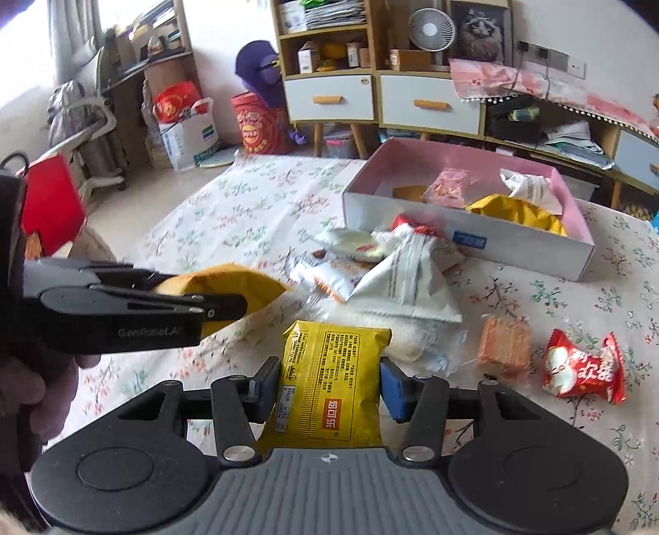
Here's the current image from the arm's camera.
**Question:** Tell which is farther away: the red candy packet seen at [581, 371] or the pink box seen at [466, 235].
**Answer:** The pink box, it's more distant.

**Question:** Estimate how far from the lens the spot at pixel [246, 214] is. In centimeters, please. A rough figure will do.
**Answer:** Roughly 38 cm from the viewpoint.

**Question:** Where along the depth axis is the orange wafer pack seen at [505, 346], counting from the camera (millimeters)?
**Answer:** About 175 mm from the camera.

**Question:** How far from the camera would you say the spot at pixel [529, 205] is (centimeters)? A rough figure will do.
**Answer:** Looks like 24 cm.

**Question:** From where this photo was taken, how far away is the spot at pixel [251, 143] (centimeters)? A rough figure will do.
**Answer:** Around 134 cm.

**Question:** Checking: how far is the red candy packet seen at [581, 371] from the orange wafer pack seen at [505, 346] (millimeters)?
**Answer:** Estimated: 61 mm.

